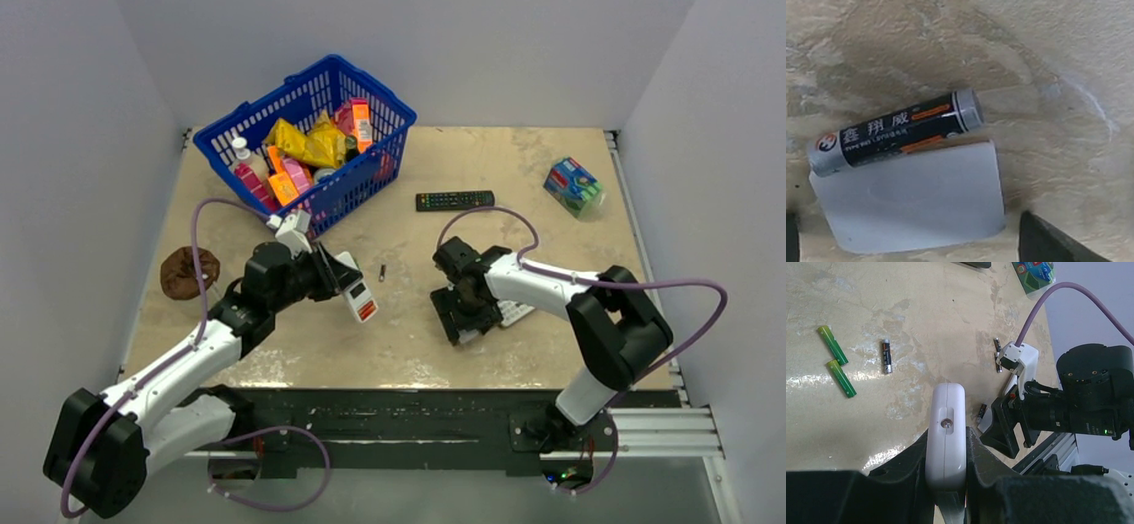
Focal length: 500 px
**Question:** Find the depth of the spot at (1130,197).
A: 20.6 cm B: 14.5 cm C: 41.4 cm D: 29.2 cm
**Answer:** B: 14.5 cm

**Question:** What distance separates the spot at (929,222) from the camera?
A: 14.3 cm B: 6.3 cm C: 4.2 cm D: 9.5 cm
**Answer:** A: 14.3 cm

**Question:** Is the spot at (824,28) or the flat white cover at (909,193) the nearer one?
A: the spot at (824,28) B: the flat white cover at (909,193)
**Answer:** A: the spot at (824,28)

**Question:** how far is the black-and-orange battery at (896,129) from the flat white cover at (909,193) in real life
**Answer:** 2.4 cm

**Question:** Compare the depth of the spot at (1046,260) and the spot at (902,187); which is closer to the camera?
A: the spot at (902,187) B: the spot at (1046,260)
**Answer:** B: the spot at (1046,260)

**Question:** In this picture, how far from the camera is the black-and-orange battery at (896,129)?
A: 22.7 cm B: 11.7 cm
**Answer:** B: 11.7 cm

